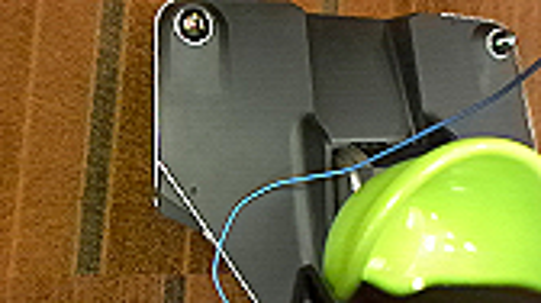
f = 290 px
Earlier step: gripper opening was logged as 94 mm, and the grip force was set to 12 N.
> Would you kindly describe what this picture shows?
A shiny lime-green rounded object sits by a dark grey plate-like part with a thin blue cord across it, above a brown striped surface.
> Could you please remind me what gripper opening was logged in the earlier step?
94 mm
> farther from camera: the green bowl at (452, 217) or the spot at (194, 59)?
Probably the spot at (194, 59).
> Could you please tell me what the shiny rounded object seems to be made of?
Glossy plastic, it seems
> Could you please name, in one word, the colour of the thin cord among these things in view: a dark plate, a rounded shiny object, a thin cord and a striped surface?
Blue
